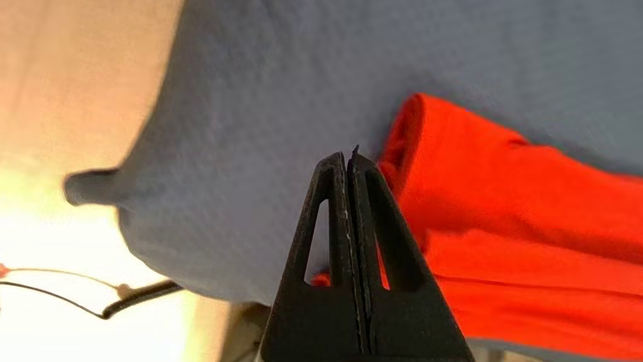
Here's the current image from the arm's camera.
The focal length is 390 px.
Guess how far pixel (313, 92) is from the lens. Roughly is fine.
21 centimeters, roughly.
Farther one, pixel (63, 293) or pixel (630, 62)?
pixel (63, 293)
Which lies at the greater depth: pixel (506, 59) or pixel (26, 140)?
Pixel (26, 140) is further away.
